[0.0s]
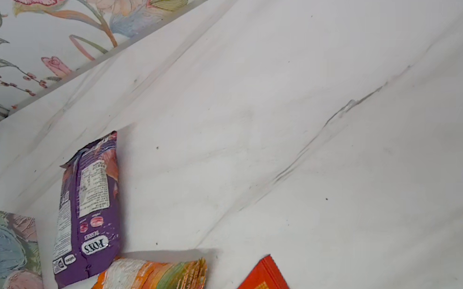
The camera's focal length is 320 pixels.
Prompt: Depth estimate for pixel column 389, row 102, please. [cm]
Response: 25 cm.

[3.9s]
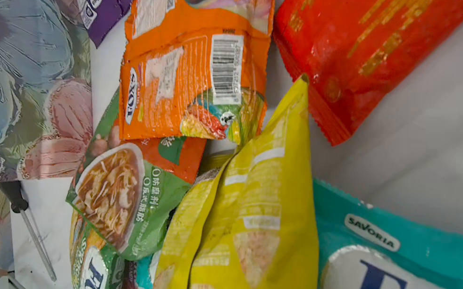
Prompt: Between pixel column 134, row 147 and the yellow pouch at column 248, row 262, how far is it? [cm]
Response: 18 cm.

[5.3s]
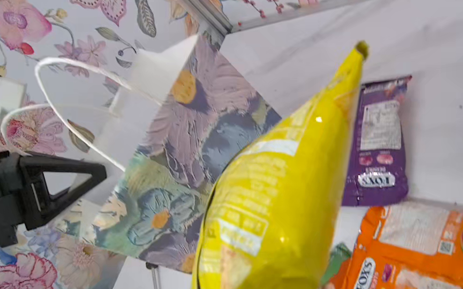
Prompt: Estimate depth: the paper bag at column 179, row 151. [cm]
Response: 30 cm.

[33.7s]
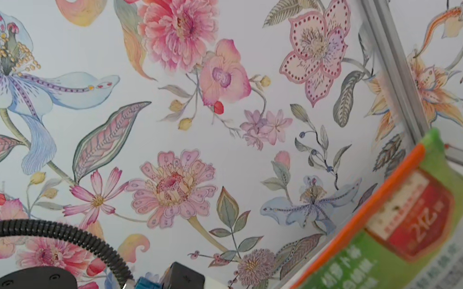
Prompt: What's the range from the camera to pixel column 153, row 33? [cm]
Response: 49 cm.

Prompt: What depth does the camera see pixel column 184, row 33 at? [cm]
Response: 50 cm.

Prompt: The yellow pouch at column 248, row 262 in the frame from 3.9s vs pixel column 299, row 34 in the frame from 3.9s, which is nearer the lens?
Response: The yellow pouch at column 248, row 262 in the frame from 3.9s.

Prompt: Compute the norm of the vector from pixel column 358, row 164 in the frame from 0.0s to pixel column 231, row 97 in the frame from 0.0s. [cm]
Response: 16 cm.

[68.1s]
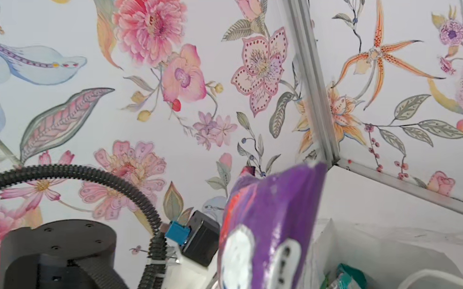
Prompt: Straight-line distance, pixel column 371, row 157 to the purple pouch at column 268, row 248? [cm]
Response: 77 cm.

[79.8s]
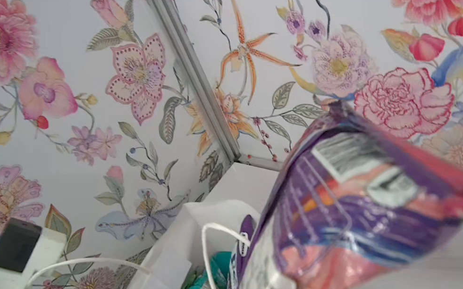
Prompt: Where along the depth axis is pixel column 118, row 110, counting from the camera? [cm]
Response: 67 cm.

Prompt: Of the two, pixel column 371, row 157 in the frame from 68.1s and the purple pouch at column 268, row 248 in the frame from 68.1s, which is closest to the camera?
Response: The purple pouch at column 268, row 248 in the frame from 68.1s.

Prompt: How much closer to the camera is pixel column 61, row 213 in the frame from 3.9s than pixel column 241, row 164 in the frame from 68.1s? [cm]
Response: 26 cm.

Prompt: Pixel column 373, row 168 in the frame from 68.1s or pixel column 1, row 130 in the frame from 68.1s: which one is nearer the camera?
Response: Pixel column 1, row 130 in the frame from 68.1s.

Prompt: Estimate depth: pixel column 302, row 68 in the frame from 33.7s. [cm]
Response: 57 cm.

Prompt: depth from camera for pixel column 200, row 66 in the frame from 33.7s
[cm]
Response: 52 cm.

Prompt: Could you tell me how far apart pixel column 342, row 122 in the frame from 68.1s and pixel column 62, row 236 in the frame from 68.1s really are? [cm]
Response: 68 cm.

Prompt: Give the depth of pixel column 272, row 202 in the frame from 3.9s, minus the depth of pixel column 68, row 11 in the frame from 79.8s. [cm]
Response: -46 cm.

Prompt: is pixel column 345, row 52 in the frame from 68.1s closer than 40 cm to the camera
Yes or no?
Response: No.

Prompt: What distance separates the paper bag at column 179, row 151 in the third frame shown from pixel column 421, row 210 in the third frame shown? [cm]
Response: 26 cm.

